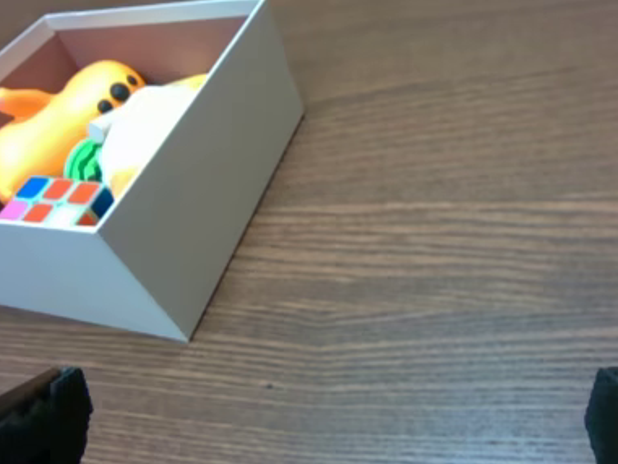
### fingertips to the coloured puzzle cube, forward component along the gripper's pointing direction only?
approx. 18.8cm

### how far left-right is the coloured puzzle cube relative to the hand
left 15.1cm

